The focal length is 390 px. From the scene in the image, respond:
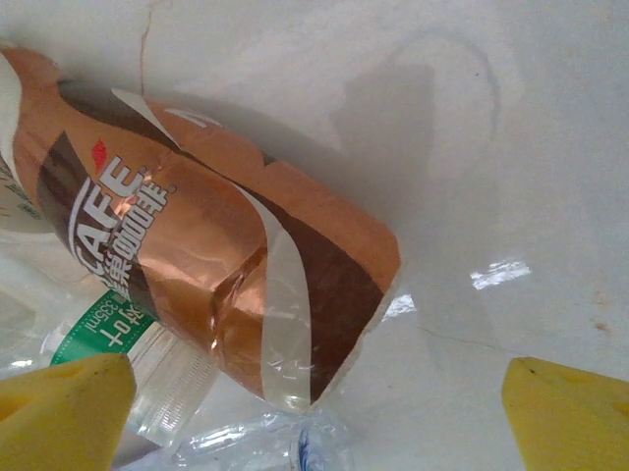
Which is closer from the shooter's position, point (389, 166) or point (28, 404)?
point (28, 404)

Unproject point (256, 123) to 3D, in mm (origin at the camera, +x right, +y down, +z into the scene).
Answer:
(-20, -39, 133)

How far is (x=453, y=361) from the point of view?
14.8 centimetres

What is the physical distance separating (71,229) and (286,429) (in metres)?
0.126

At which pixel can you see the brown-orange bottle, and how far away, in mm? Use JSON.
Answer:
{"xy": [227, 276], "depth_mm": 84}

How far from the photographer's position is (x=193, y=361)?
12.9 centimetres

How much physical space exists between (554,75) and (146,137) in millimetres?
117

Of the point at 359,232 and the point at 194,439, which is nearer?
the point at 359,232

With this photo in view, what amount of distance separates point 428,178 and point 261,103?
6.1cm

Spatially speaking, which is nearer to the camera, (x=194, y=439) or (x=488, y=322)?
(x=488, y=322)

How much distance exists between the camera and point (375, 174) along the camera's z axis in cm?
13.2

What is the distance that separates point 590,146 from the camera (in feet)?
0.385

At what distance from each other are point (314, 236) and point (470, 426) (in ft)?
0.396

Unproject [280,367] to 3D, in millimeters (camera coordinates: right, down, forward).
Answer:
(-7, 28, 82)

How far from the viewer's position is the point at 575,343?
0.451 feet

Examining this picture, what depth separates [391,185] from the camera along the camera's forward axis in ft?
0.433

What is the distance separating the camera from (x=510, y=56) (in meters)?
0.114

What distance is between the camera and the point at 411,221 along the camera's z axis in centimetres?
13.4
